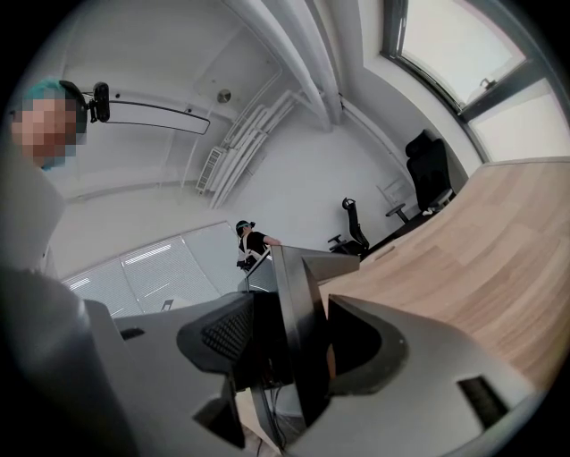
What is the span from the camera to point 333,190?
81.02 inches

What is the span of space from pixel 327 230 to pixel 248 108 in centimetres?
240.8

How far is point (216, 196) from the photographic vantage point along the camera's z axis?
2552 millimetres

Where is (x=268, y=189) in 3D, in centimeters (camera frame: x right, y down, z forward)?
(-32.1, -76.2, 255.7)

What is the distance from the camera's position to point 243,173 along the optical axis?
2.756 meters

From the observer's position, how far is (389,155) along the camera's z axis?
1341 mm

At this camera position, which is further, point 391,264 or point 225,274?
point 225,274

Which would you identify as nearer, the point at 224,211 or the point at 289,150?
the point at 289,150

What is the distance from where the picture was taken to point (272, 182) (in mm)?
2499

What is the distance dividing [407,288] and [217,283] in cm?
242.5

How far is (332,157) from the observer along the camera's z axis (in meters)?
1.953

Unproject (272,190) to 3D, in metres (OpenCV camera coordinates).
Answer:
(-0.230, -0.732, 2.520)

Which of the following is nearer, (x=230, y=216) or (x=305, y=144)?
(x=305, y=144)

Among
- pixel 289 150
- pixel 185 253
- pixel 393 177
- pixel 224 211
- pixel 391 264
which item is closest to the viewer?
pixel 391 264

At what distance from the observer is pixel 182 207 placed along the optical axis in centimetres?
235.9

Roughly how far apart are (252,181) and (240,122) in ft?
3.791

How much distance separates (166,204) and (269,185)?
206.9 centimetres

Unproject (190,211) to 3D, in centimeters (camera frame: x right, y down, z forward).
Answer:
(-192.4, -34.8, 244.3)

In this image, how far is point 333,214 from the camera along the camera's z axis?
212.6 cm

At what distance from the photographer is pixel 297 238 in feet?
8.049

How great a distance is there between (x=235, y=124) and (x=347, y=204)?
2229 millimetres

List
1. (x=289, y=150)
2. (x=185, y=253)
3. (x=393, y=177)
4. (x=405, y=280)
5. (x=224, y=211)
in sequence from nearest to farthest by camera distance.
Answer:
(x=405, y=280) → (x=393, y=177) → (x=185, y=253) → (x=289, y=150) → (x=224, y=211)

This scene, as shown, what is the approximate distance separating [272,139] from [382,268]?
2713mm
